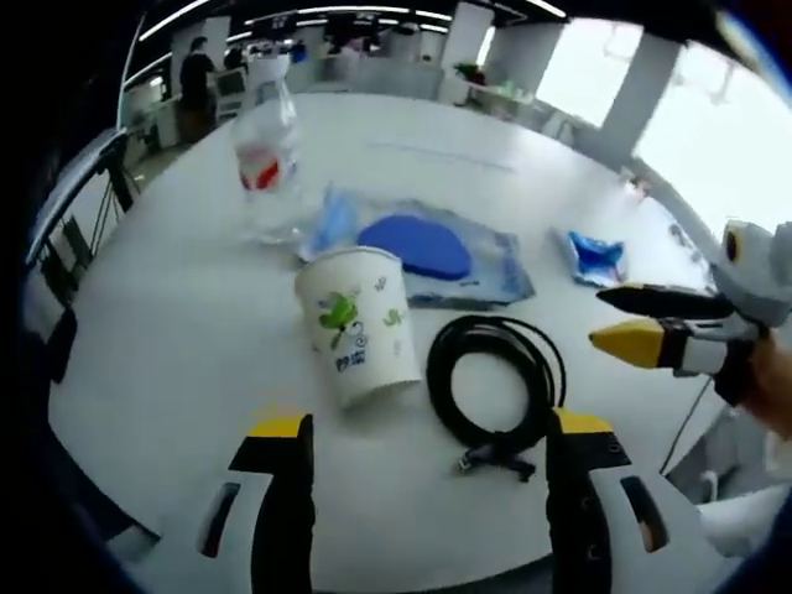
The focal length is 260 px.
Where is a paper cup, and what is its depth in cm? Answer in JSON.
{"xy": [358, 324], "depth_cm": 13.3}
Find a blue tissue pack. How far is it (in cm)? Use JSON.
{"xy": [597, 256], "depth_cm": 31.1}
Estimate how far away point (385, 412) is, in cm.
16.3
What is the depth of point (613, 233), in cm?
43.5
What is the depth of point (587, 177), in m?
0.654
